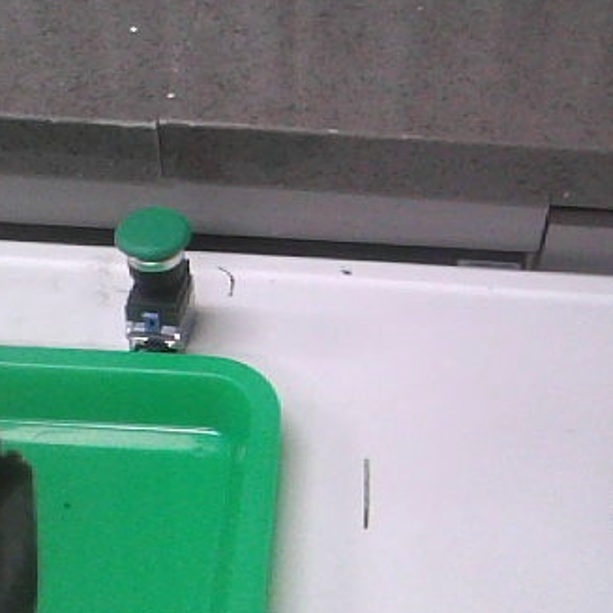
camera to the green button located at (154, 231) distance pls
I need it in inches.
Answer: Approximately 18.3in.
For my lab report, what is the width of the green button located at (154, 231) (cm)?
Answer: Roughly 3.7cm.
